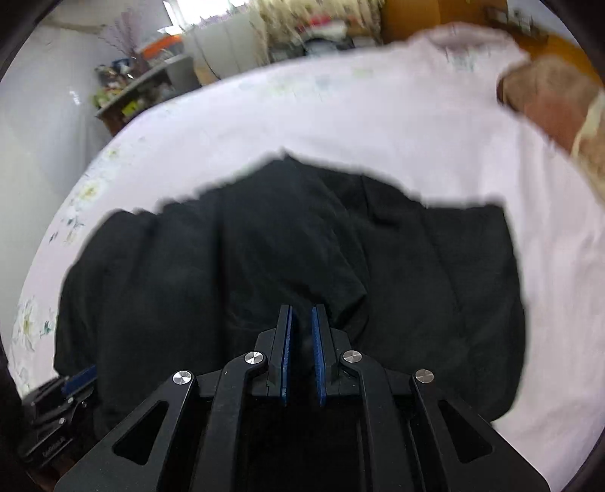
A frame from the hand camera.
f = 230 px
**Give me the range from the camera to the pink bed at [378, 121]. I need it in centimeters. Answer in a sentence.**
The distance from the camera to the pink bed at [378, 121] is 30.2 cm.

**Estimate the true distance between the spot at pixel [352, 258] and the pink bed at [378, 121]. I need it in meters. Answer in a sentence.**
The estimated distance from the pink bed at [378, 121] to the spot at pixel [352, 258] is 0.277 m.

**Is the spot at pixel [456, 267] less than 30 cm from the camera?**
Yes.

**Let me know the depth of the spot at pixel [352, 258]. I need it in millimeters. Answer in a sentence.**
The z-distance from the camera to the spot at pixel [352, 258] is 139 mm.

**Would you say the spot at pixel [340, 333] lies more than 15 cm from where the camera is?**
No.

